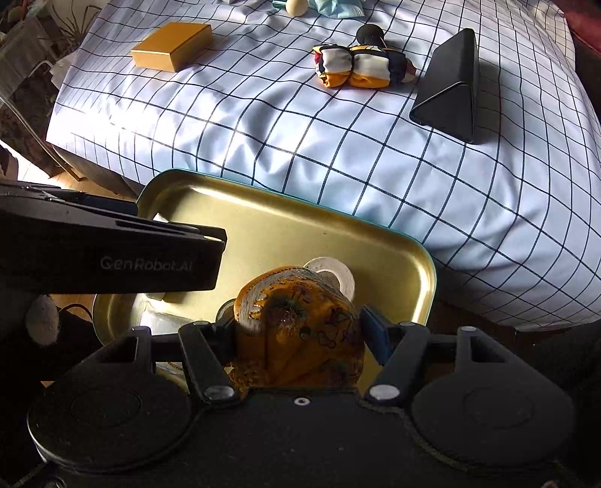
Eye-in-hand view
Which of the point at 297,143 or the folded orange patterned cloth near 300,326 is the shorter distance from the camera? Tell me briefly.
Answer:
I'd say the folded orange patterned cloth near 300,326.
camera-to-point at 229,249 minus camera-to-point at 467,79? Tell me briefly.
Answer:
The gap is 9.7 centimetres.
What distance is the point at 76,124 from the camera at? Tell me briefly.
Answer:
About 30.9 centimetres.
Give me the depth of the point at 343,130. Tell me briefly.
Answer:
Its depth is about 23.4 centimetres.
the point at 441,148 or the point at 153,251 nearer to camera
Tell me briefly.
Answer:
Closer: the point at 153,251
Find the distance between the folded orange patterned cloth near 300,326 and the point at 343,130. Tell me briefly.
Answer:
18.9 centimetres or so.
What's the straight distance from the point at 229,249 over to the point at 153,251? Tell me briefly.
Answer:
~19.5 centimetres
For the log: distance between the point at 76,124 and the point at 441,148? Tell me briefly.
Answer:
Close to 50.6 centimetres.
